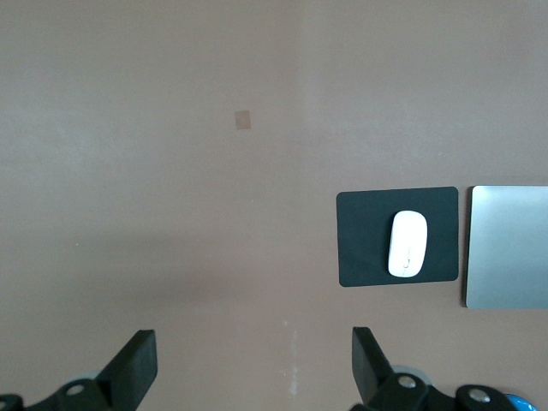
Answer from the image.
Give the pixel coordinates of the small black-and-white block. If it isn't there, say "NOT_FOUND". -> NOT_FOUND
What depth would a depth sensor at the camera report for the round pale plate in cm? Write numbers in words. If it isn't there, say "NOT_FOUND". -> NOT_FOUND
Distance between the mouse at (408,244) and the spot at (133,147) please
Give it in cm. Write numbers in words. If it isn't there, say "NOT_FOUND". -> Forty-eight centimetres
